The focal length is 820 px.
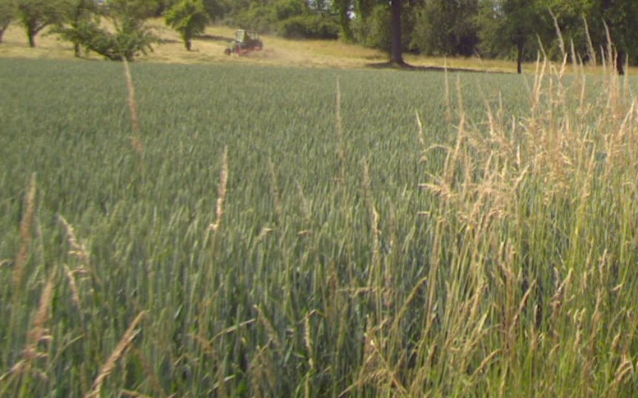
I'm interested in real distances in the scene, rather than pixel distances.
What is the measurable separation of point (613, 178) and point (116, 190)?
308 cm

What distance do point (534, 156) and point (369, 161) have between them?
1293 millimetres

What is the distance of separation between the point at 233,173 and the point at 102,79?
9.41 m

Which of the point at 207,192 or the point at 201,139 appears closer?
the point at 207,192

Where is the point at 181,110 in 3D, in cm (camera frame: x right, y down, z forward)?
(-155, -101, 993)

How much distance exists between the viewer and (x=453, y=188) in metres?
5.05

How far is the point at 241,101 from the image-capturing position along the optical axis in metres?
10.6

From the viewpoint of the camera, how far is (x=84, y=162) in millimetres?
5455

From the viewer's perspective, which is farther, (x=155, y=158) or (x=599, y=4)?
(x=599, y=4)

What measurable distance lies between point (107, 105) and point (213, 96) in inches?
56.6

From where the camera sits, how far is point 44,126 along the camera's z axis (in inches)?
307

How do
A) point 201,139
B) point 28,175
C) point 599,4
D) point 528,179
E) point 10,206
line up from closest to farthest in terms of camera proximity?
point 10,206 → point 28,175 → point 528,179 → point 201,139 → point 599,4

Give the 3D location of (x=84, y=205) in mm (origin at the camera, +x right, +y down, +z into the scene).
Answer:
(-1117, 16, 4350)

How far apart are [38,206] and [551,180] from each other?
2761 mm

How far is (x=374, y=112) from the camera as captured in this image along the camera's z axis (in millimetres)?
9728

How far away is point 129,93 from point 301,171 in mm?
6905

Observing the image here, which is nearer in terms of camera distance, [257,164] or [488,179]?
[488,179]

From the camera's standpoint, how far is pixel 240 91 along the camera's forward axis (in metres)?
12.3

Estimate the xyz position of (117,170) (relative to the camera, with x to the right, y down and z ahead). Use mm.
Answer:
(-1102, -171, 4937)

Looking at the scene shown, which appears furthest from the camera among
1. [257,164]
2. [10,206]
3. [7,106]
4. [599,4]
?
[599,4]

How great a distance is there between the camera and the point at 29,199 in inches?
162

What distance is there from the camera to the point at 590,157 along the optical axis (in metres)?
6.23

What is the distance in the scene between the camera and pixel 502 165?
5562 millimetres
